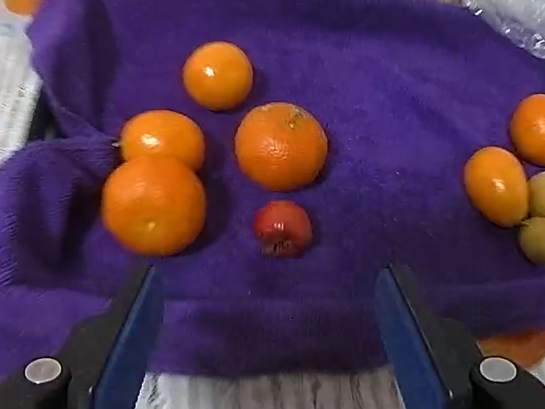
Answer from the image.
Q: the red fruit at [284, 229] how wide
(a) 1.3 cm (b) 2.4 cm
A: b
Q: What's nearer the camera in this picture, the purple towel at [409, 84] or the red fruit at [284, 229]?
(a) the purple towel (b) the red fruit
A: b
